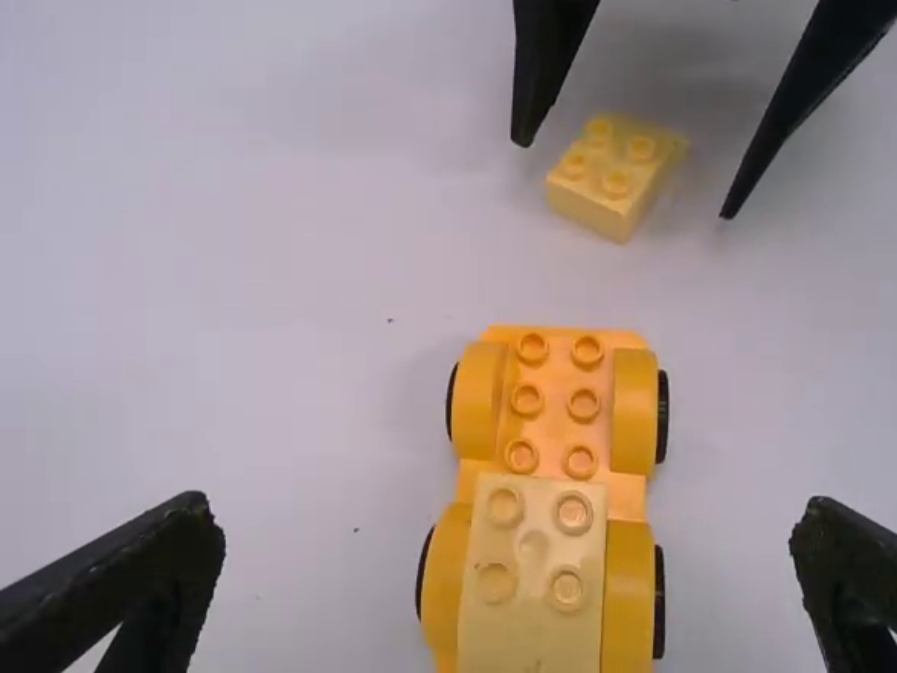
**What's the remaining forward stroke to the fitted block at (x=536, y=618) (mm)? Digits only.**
17

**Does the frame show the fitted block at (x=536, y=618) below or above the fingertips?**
below

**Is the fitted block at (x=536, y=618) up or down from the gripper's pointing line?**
down

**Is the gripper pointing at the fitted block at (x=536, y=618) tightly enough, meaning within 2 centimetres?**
no

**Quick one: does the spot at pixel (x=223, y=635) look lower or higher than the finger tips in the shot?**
lower

